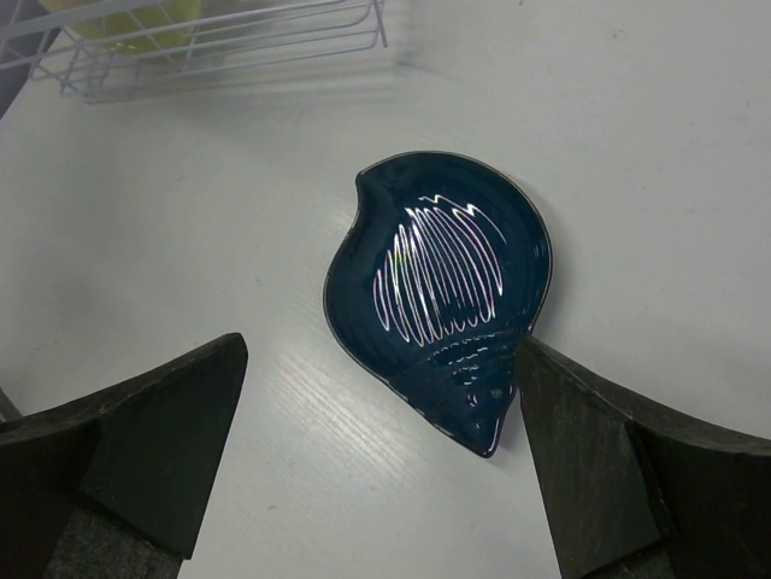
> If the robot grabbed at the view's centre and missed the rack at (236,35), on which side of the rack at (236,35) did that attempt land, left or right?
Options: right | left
right
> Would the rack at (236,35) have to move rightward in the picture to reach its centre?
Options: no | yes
yes
